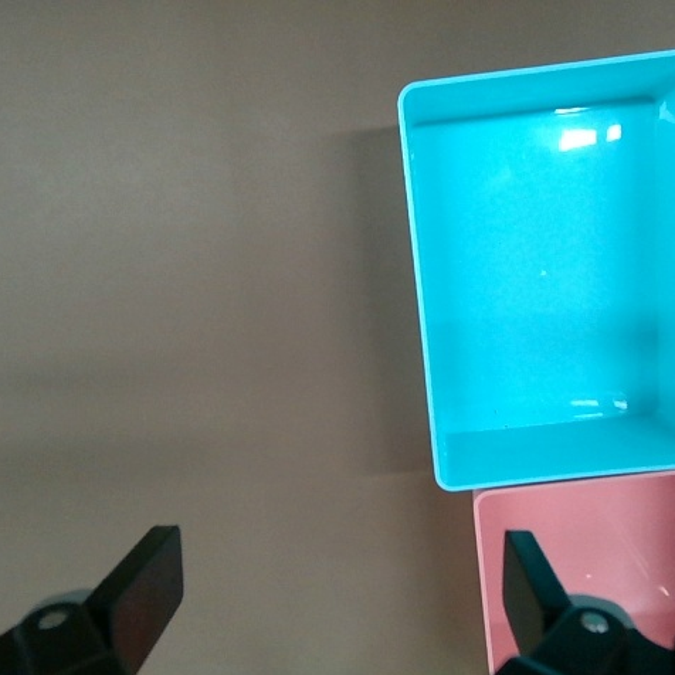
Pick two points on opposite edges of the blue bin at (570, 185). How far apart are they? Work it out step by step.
Actual size ≈ 32.0 cm
Edges: (564, 63), (605, 474)
Size in the image = √((605 - 564)² + (474 - 63)²) = 413 px
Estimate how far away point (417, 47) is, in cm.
48.2
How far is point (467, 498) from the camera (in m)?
0.57
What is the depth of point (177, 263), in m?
0.52
